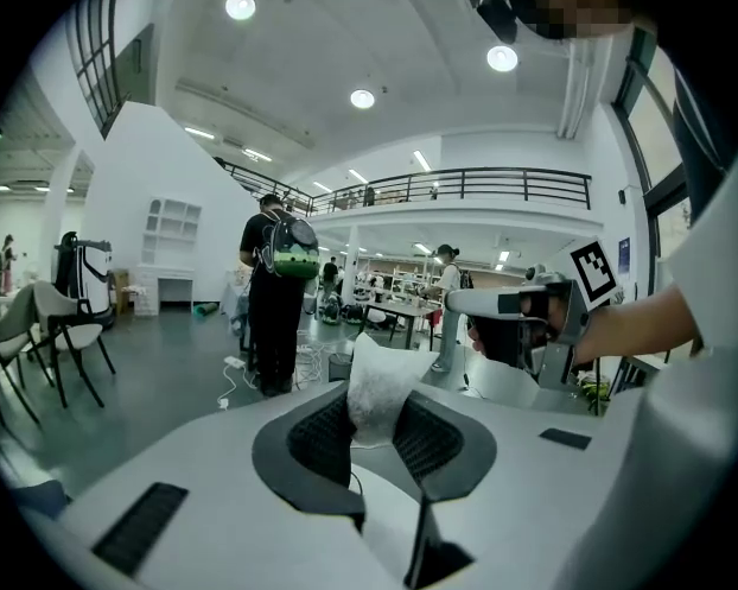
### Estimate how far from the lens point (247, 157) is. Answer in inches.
The camera is 283.4 in from point (247, 157).

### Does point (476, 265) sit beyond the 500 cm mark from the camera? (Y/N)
Y.

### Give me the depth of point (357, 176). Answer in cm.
The depth is 889.9 cm.

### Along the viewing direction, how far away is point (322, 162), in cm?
Close to 735.3 cm.

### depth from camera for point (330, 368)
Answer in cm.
Maybe 187.9 cm.

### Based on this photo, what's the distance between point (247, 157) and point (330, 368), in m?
Best guess: 11.661 m.

